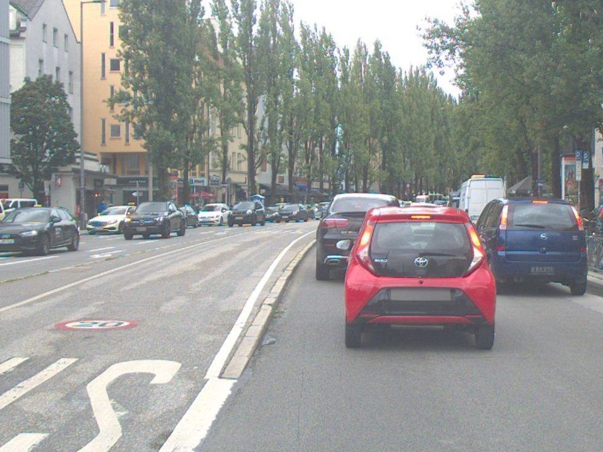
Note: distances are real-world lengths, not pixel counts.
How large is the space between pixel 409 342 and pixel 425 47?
29.6m

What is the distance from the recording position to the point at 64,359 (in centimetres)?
968

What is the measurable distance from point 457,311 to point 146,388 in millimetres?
3398

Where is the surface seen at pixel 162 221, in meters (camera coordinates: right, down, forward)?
(-6.00, -0.16, 43.83)

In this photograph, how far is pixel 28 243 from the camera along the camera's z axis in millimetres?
30454

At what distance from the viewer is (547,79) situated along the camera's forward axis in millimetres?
36346

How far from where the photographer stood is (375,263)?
1044 cm

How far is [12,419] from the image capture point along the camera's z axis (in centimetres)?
714

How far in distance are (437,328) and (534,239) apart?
19.7 ft

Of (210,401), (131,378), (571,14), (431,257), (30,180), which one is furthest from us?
(30,180)

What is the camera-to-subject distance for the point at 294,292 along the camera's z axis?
16.6m

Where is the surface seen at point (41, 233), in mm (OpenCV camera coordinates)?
(-7808, 201, 30692)

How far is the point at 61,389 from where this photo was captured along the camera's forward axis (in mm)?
8209

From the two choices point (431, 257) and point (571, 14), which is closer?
point (431, 257)

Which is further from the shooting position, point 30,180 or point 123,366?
point 30,180

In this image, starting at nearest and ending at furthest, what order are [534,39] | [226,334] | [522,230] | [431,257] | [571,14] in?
[431,257] → [226,334] → [522,230] → [534,39] → [571,14]

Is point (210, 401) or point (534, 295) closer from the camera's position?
point (210, 401)

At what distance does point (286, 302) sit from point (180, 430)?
8.52 metres

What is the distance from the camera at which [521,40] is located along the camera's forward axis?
37368mm

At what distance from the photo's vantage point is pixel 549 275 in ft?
52.3

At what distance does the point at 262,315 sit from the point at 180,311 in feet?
4.15

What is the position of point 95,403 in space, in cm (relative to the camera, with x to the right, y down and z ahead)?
(-154, 128, 767)

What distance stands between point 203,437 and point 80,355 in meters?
3.50
